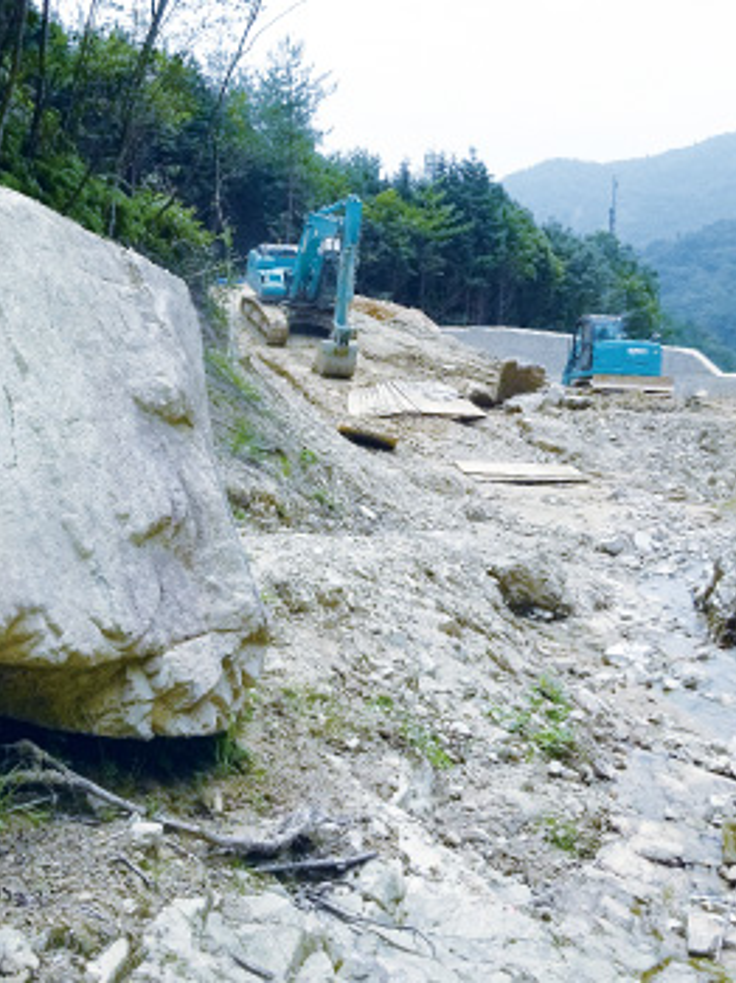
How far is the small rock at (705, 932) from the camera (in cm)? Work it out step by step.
Edges: (702, 910), (702, 956)
Actual size ≈ 16.6 cm
Apparent size = 956 − 910 = 46 px
Focal length ≈ 970 px
Depth = focal length × actual size ÷ apparent size = 970 × 16.6 ÷ 46 = 350.0 cm
